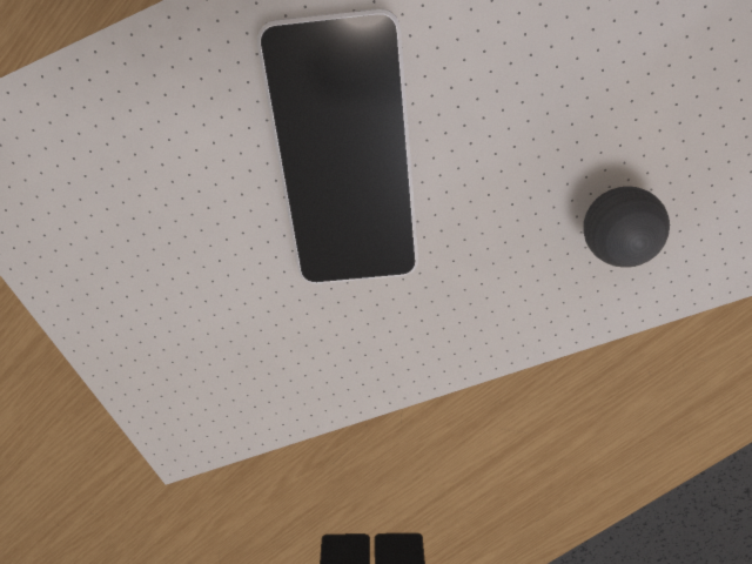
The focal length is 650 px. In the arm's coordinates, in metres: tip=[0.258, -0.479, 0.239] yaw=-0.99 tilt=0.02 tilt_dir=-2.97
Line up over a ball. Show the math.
Ball: pixel (626, 227)
Where the gripper would land: (371, 175)
Offset right in the picture: about 0.127 m
Offset up in the picture: about -0.016 m
Picture right, in the arm's axes = (cos(yaw), sin(yaw)) = (cos(-0.99), sin(-0.99)) = (0.549, -0.836)
Picture up, in the arm's axes = (-sin(yaw), cos(yaw)) = (0.836, 0.549)
Move = offset right * picture right + offset up * picture up = 0.127 * (0.549, -0.836) + (-0.016) * (0.836, 0.549) = (0.056, -0.115) m
New position = tip + move = (0.258, -0.479) + (0.056, -0.115) = (0.314, -0.594) m
Distance to move = sqrt(0.056^2 + (-0.115)^2) = 0.128 m
Lined up before the move (within 0.02 m)? 0.128 >= 0.02, so no
